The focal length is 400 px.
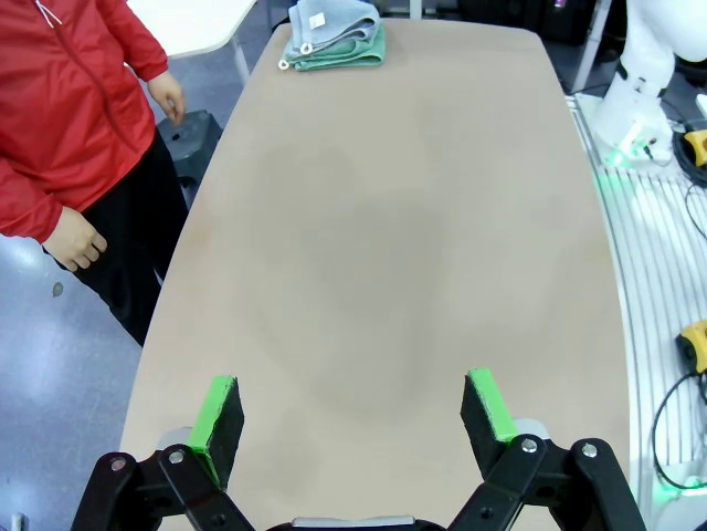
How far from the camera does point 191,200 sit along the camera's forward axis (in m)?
1.689

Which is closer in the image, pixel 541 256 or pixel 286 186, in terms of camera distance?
pixel 541 256

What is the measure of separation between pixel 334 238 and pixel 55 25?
1.894 feet

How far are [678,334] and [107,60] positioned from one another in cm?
111.3

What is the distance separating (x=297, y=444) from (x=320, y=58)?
0.658 m

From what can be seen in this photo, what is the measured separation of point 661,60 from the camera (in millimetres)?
508

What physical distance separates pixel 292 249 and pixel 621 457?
478mm

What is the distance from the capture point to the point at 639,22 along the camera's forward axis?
498 mm

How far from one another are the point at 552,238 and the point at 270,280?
1.217ft

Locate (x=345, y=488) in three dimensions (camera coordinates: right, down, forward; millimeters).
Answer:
(-7, 219, 370)

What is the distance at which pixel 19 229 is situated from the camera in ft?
1.582

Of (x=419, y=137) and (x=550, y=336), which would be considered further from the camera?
(x=419, y=137)

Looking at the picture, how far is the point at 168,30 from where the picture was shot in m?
0.902

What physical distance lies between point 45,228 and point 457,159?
2.158ft

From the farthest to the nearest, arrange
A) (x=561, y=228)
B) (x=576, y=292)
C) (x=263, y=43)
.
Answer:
(x=263, y=43) > (x=561, y=228) > (x=576, y=292)

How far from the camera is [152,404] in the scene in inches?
16.77

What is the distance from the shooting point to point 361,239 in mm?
508

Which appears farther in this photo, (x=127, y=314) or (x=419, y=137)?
(x=127, y=314)

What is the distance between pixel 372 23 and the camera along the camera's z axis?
665 millimetres

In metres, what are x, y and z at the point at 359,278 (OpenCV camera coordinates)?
(0.009, 0.005, 0.482)

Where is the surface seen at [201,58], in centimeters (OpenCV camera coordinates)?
(-104.5, -149.8, 237.8)

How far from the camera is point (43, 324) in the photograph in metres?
1.513

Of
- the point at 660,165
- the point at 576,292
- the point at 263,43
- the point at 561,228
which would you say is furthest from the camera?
the point at 263,43
